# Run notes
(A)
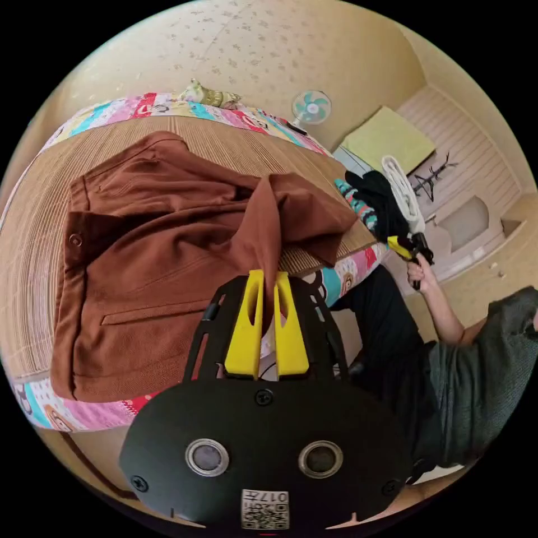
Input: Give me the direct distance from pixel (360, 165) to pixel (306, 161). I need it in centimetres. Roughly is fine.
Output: 187 centimetres.
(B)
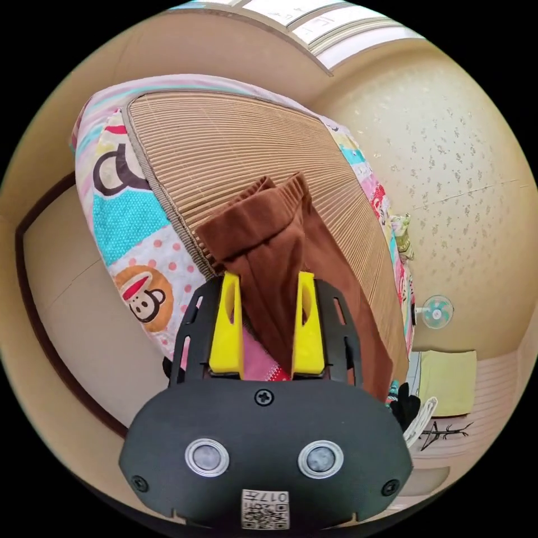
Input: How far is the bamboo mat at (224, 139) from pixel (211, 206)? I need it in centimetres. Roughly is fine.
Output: 18 centimetres.
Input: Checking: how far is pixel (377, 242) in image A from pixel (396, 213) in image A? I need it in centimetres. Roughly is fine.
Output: 18 centimetres.
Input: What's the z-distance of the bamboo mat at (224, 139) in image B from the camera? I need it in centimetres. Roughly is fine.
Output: 25 centimetres.
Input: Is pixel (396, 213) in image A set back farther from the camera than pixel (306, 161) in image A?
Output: No.
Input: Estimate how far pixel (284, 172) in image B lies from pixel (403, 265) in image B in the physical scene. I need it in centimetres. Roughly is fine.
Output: 169 centimetres.
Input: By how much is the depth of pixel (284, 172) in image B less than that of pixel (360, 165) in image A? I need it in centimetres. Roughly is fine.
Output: 150 centimetres.
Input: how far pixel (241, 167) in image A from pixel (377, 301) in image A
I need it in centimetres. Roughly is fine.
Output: 75 centimetres.
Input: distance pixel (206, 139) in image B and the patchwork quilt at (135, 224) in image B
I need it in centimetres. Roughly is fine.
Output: 22 centimetres.
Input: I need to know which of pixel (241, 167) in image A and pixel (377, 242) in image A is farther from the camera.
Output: Pixel (377, 242) in image A.
